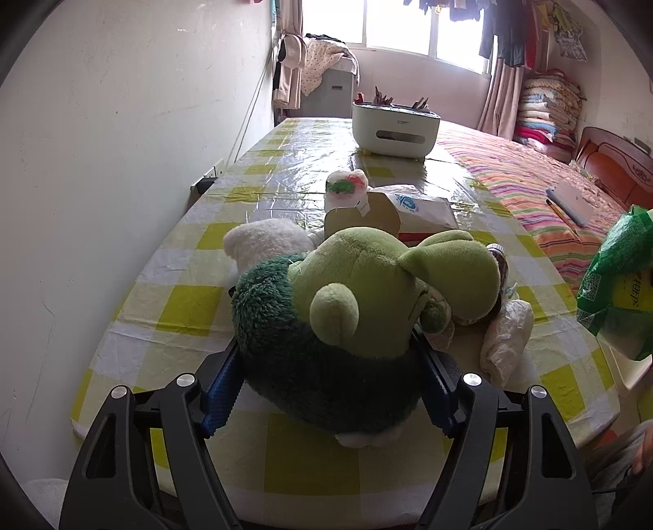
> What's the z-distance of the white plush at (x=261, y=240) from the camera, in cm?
That's 20 cm.
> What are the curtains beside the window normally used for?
They are used to block light and give privacy.
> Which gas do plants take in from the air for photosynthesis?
Carbon dioxide
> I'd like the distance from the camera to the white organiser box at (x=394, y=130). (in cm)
About 47 cm.
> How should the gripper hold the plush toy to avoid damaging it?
Gently, around its soft body
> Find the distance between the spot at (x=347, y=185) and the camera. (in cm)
That's 21 cm.
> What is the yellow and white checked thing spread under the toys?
A tablecloth
